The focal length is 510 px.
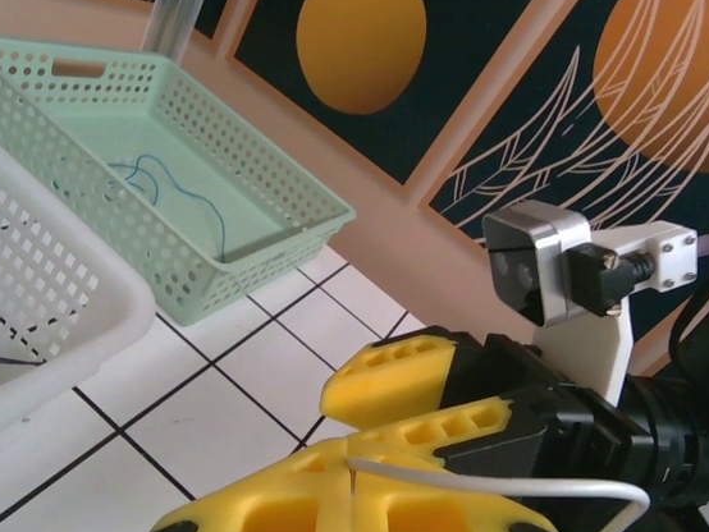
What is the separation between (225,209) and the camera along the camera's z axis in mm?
608

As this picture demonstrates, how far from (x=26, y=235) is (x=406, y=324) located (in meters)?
0.43

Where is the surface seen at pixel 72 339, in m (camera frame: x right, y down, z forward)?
(-0.174, 0.045, 0.306)

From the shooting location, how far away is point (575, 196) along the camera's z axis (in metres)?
0.60

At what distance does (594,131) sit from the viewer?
0.58 metres

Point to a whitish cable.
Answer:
[502, 486]

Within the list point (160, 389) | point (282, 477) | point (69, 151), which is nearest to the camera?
point (282, 477)

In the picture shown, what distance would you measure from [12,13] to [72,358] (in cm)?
51.0

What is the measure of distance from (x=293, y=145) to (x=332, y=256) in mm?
181

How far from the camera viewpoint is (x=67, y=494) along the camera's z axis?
286 mm

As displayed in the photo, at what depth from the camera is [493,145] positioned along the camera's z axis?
624 mm

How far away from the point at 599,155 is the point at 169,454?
537 millimetres

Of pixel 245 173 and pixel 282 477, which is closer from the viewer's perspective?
pixel 282 477

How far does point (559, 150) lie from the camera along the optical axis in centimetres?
59.6

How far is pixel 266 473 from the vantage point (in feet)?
0.25

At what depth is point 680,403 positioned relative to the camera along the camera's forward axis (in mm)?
210

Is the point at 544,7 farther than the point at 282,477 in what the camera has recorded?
Yes

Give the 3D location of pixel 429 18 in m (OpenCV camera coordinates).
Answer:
(0.089, -0.295, 0.612)
